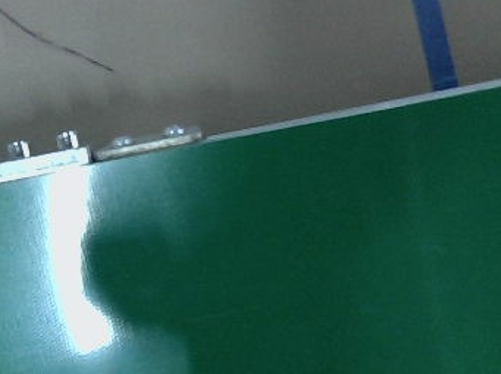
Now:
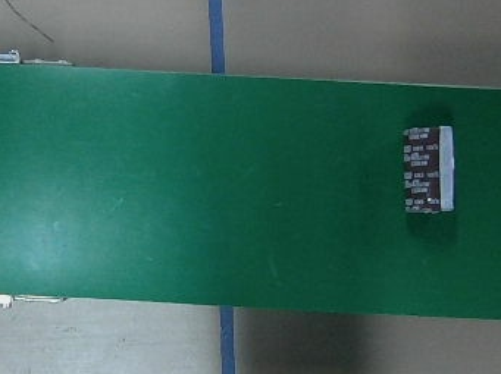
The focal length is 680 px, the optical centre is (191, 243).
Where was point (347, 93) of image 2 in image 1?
out of view
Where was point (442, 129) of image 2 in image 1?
out of view
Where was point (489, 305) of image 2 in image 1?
out of view
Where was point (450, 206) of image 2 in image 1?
out of view
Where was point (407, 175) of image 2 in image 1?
out of view
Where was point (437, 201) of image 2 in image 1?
out of view
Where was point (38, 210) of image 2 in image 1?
out of view
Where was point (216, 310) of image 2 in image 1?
out of view
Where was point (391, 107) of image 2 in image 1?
out of view
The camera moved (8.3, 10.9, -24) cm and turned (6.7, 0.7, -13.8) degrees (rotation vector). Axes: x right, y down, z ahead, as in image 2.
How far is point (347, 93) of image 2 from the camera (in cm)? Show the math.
Same point in image 1: out of view, so can't triangulate
Depth ≈ 43.9 cm
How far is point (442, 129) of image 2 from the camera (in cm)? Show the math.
Same point in image 1: out of view, so can't triangulate
Depth ≈ 42.1 cm
